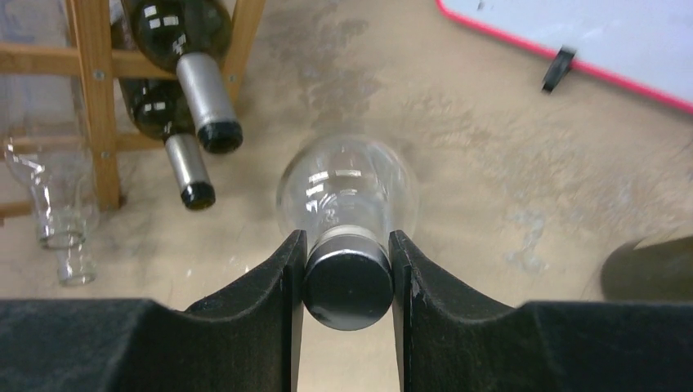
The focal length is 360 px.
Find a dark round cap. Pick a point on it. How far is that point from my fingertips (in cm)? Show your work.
Where the fingertips would meet: pixel (349, 238), depth ~ 15.0 cm
Dark round cap: pixel (220, 135), depth ~ 22.9 cm
Forward = object depth - fingertip depth = 22.9 - 15.0 = 7.9 cm
Right of the fingertips ~ -8.4 cm
Down from the fingertips ~ -5.8 cm
Straight-line distance = sqrt(forward**2 + right**2 + down**2) = sqrt(7.9**2 + (-8.4)**2 + (-5.8)**2) = 12.9 cm
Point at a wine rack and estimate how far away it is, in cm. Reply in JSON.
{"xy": [90, 61], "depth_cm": 26.1}
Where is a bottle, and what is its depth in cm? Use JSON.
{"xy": [179, 28], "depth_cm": 25.1}
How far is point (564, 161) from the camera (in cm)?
32.0
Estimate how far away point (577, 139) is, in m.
0.322
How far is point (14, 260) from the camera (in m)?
0.461
